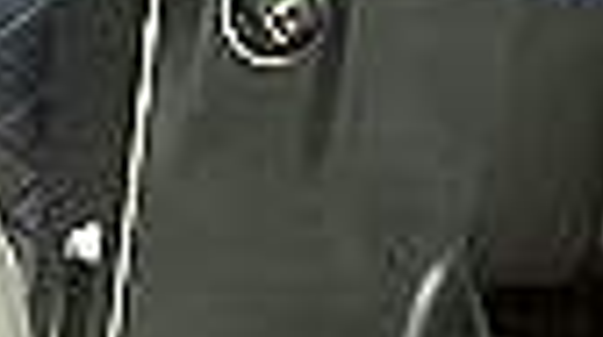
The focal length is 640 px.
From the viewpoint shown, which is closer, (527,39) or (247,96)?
(247,96)

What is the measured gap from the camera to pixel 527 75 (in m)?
0.479

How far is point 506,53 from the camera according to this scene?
41.5cm

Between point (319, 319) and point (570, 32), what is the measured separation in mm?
300

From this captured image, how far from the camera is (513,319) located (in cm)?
48.7

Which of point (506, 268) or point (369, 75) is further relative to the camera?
point (506, 268)

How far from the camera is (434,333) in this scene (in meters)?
0.420

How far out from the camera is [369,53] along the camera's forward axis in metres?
0.372

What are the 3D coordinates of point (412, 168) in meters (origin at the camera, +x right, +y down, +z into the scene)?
(0.070, 0.000, 0.401)

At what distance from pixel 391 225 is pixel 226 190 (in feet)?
0.359

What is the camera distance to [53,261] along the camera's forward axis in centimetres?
42.6

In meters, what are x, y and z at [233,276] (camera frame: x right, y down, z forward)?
(-0.037, 0.061, 0.366)

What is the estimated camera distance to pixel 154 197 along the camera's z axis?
1.123 feet

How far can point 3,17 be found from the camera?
1.624ft

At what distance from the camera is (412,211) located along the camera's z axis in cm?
40.7

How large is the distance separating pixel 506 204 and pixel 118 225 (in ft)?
0.945

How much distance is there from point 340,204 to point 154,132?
113mm

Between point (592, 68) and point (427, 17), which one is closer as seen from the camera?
point (427, 17)

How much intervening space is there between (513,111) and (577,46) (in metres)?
0.082

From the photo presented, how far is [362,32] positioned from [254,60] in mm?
64

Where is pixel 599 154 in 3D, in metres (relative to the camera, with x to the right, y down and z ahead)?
(0.253, -0.014, 0.523)
